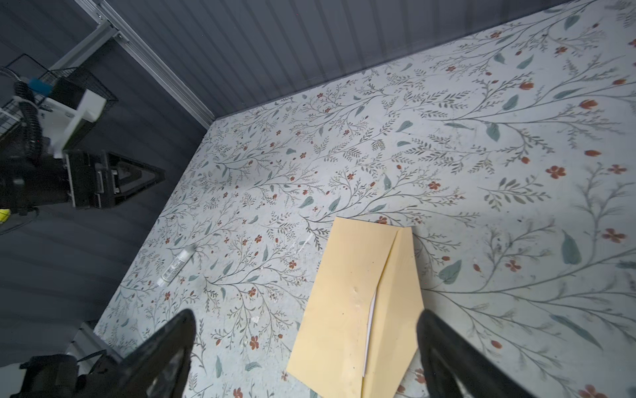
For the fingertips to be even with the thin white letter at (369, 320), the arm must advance 0.122 m.
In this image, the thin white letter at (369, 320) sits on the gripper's right.
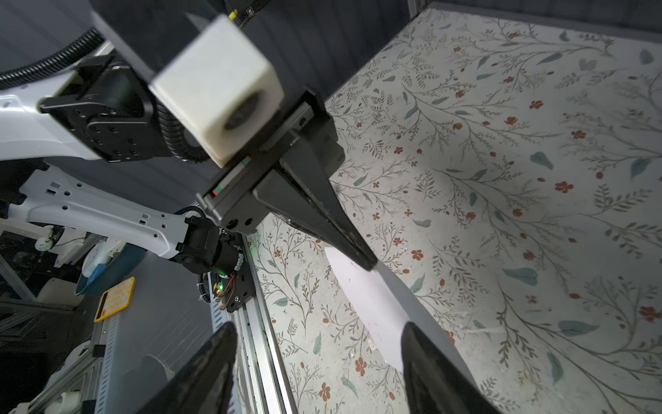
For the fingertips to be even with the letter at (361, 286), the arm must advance 0.053 m.
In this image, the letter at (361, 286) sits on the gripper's right.
